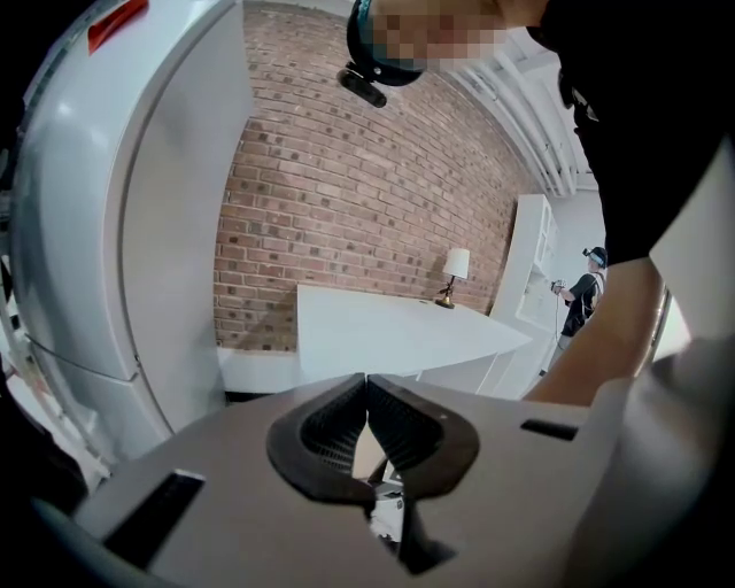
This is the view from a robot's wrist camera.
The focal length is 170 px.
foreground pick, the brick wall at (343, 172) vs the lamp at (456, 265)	the brick wall
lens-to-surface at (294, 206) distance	26.7 inches
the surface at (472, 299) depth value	55.8 inches
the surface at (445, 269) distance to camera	41.2 inches
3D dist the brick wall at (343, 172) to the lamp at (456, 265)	32.5 inches
